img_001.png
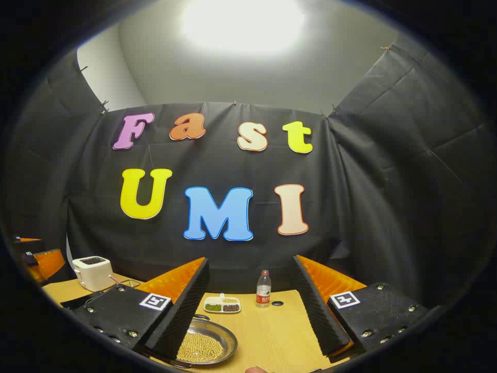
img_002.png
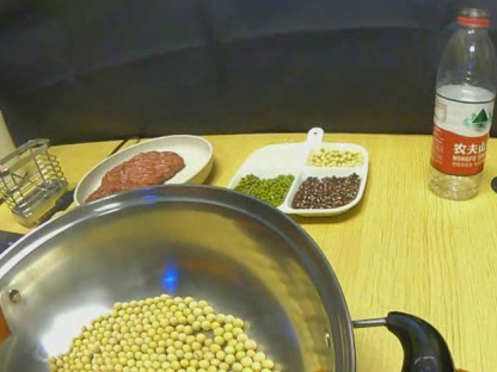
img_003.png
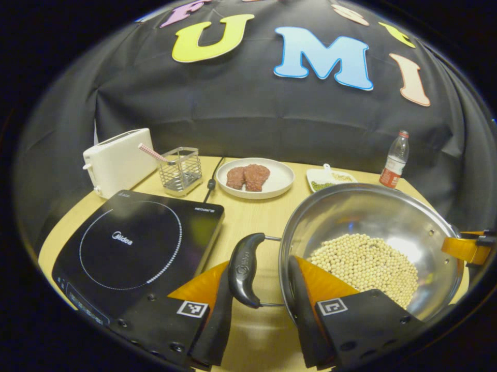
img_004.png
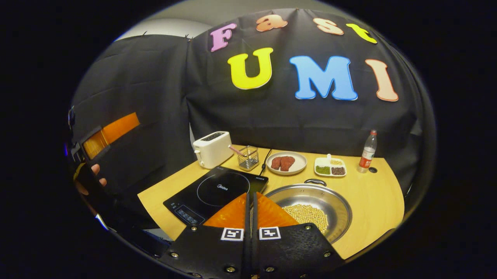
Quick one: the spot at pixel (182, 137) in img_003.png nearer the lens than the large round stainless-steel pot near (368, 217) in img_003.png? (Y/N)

N

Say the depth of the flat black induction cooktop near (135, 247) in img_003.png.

Looks like 18.5 cm.

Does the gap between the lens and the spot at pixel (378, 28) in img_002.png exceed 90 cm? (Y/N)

N

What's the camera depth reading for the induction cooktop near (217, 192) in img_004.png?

39.8 cm from the camera.

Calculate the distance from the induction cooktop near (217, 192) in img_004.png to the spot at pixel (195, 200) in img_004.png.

Just about 8.9 cm.

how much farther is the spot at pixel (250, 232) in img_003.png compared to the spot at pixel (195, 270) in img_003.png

Just about 13.1 cm.

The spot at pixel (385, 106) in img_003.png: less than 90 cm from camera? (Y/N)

Y

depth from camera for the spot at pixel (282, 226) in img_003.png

Estimated at 31.6 cm.

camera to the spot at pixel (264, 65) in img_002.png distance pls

Roughly 56.8 cm.

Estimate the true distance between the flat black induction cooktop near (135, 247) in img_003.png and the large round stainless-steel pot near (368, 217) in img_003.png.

Around 37.0 cm, point to point.

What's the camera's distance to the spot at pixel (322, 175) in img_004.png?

The camera is 47.7 cm from the spot at pixel (322, 175) in img_004.png.

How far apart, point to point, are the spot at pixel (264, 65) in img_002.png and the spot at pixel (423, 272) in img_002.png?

~42.4 cm

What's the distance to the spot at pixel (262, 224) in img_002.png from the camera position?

Its depth is about 22.4 cm.

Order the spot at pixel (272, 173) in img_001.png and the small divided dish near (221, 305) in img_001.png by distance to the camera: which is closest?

The small divided dish near (221, 305) in img_001.png sits closer.

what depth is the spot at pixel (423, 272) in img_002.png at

Roughly 28.7 cm.

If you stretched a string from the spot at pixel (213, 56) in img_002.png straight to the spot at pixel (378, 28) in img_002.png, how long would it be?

26.1 cm

